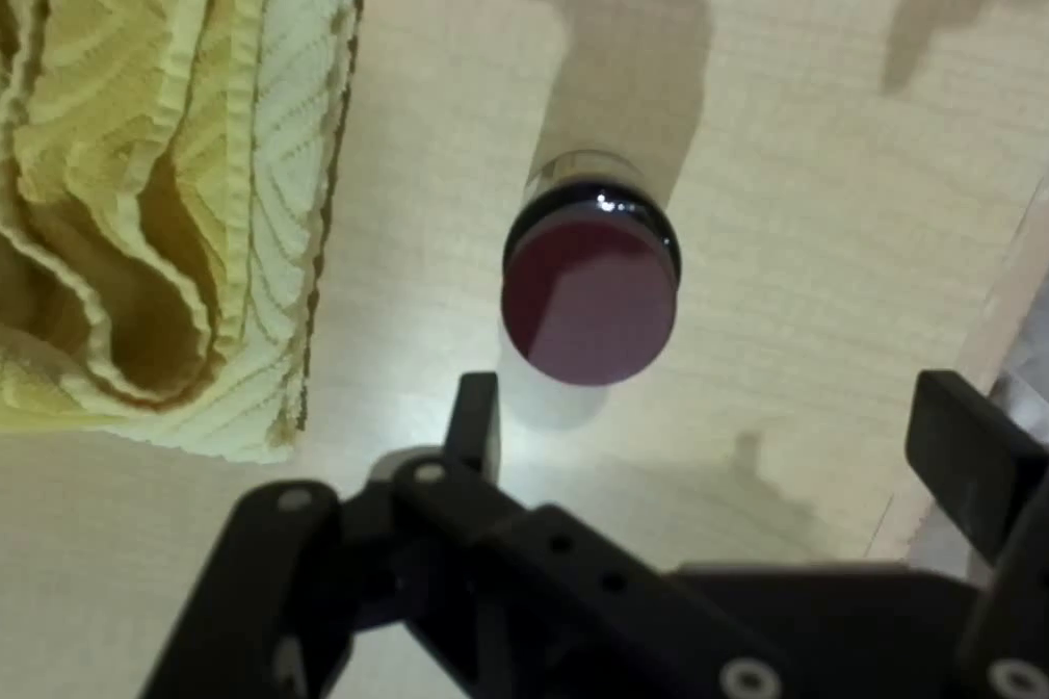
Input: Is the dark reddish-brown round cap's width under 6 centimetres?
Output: yep
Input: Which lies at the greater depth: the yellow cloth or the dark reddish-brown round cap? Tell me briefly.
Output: The yellow cloth is the more distant one.
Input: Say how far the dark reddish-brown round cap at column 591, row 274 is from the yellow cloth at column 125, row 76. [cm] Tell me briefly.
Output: It comes to 14.6 centimetres.
